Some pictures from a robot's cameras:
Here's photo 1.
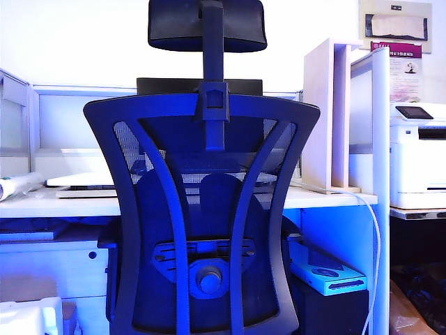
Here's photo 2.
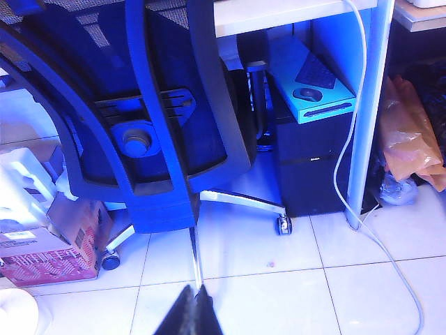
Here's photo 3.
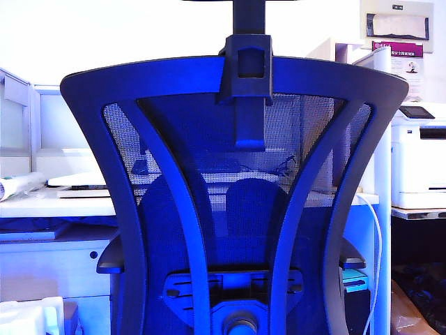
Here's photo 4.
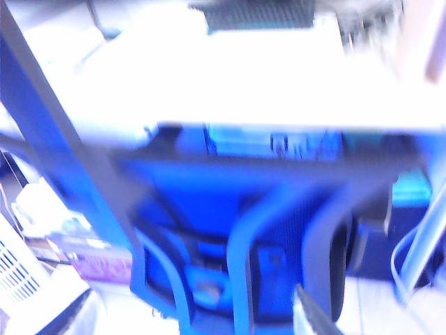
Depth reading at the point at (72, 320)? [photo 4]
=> 3.1 in
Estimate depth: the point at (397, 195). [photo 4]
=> 33.8 in
